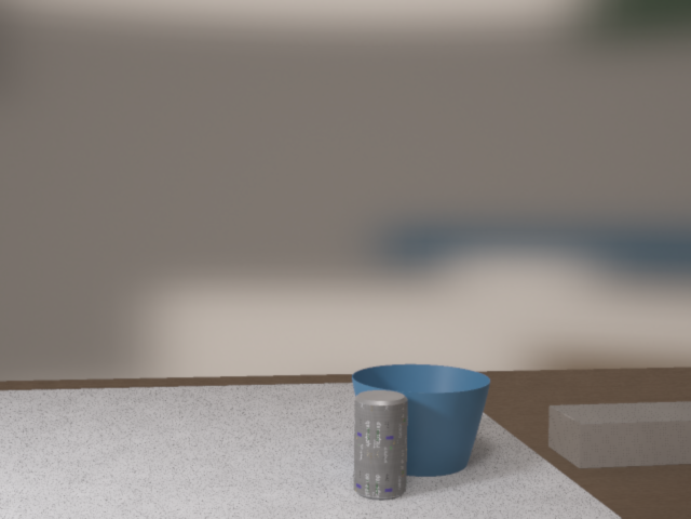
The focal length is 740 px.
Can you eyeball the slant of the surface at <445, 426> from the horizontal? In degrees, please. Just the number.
76
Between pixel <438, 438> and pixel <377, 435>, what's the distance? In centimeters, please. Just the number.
11.6
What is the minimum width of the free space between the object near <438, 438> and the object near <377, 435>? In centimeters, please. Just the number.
0.8
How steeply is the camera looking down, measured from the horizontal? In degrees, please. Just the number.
3
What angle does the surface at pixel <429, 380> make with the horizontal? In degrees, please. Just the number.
78
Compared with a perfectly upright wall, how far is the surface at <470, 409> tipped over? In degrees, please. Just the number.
13
